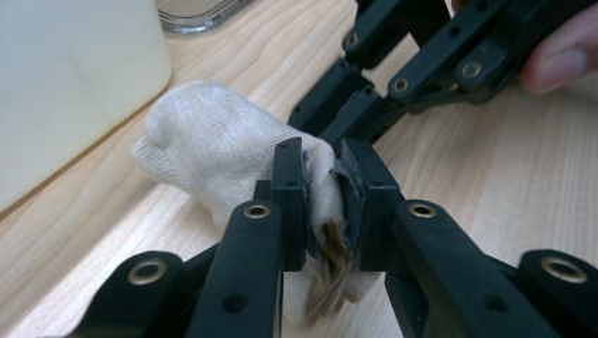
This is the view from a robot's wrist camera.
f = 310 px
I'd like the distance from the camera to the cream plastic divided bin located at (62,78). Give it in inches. 4.7 in
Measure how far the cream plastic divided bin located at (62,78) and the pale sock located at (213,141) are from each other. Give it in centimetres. 7.7 cm
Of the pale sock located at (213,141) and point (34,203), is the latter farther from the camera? Yes
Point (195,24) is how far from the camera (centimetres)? 21.0 cm
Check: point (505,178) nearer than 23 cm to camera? Yes
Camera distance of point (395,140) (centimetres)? 16.1 cm
